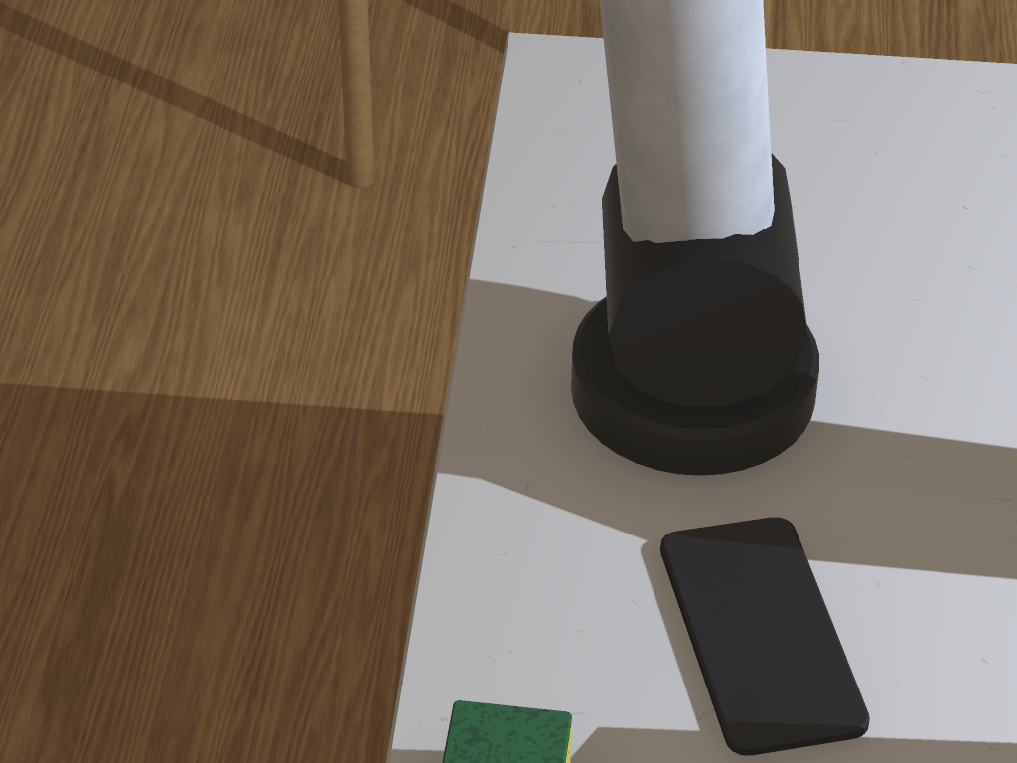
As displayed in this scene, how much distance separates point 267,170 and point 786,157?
3.560ft

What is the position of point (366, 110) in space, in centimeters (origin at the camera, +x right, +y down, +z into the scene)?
(-13.6, -26.1, 261.2)

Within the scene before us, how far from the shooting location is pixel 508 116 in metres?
1.720

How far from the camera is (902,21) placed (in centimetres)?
288.6

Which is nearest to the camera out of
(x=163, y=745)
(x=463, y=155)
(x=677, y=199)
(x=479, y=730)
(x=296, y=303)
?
(x=479, y=730)

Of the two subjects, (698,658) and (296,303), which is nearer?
(698,658)

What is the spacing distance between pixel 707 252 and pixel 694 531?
15.3 centimetres

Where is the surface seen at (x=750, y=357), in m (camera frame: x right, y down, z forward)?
(0.128, -0.013, 1.435)

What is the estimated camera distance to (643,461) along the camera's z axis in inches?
58.31

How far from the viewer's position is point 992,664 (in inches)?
54.52

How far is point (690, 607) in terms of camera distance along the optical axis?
1.401m

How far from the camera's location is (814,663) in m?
1.373

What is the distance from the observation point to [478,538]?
1447 mm

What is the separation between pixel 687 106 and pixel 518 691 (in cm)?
30.5

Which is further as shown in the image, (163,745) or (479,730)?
(163,745)

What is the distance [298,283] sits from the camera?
2566 millimetres

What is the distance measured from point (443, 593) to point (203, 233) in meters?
1.255

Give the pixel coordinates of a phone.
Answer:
(763, 637)
